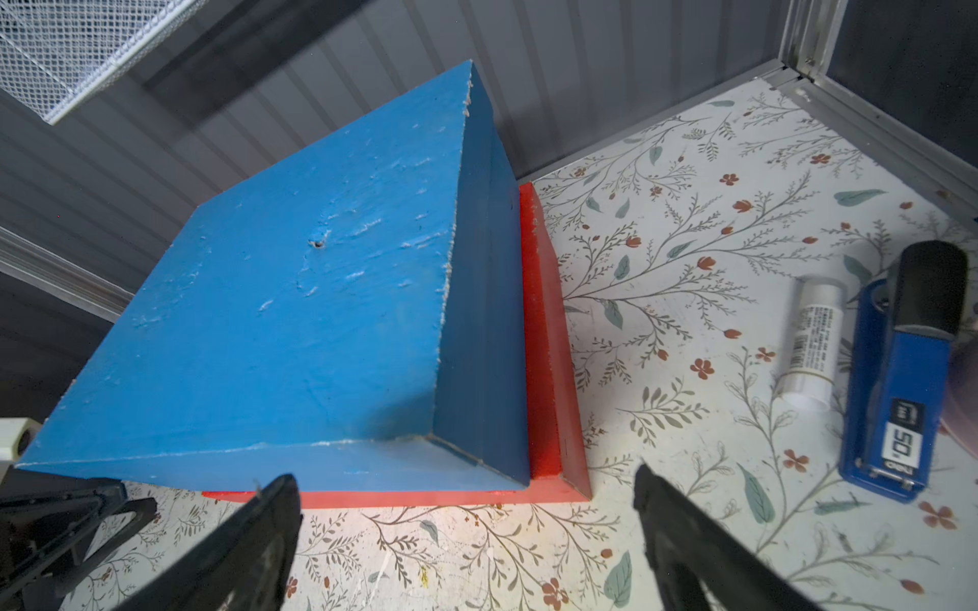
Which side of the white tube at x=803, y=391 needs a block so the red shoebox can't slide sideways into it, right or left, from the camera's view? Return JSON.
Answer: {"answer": "left"}
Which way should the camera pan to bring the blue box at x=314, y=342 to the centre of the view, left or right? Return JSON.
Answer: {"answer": "left"}
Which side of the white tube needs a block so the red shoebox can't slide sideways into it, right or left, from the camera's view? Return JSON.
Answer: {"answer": "left"}
